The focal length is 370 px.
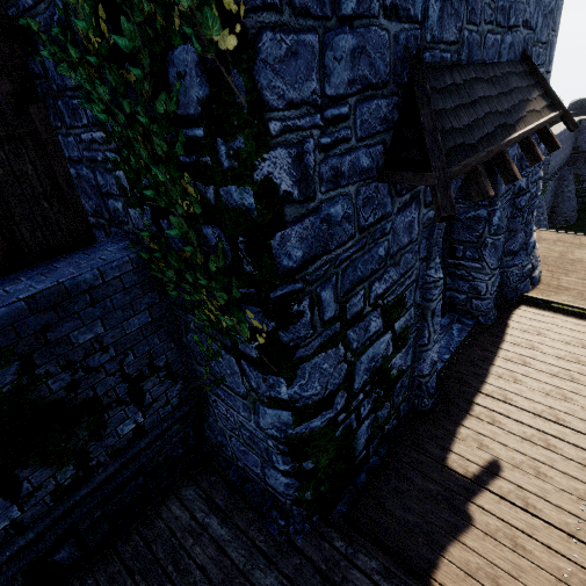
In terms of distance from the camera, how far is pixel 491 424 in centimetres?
656

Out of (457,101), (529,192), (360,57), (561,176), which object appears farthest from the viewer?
(561,176)

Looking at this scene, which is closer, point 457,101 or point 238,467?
point 457,101

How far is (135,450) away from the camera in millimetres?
5149

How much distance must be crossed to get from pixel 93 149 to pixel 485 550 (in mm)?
7239

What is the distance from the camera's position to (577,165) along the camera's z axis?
3108 centimetres

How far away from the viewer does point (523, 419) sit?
6546 millimetres

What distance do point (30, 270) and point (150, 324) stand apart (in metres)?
1.47

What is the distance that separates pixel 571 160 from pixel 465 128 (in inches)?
1393

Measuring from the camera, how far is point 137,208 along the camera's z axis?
455 cm

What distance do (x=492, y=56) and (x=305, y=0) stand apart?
4503 mm

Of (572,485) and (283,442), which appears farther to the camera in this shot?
(572,485)

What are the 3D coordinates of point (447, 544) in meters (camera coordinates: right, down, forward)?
(2.08, 3.38, 5.01)

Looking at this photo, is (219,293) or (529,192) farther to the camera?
(529,192)

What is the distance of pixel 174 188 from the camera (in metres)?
3.62

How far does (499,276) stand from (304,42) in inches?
336

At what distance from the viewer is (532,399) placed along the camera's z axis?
272 inches

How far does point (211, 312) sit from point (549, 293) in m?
9.42

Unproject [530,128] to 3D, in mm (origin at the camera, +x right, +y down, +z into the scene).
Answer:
(3819, -2650, 5793)

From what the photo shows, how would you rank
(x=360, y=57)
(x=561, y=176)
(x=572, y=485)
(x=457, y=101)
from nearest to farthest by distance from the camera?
(x=360, y=57), (x=457, y=101), (x=572, y=485), (x=561, y=176)

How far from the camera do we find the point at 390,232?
4784 millimetres

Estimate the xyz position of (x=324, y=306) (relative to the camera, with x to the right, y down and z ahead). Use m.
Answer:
(0.35, 0.15, 4.12)

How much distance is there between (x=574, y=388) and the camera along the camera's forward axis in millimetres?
6994
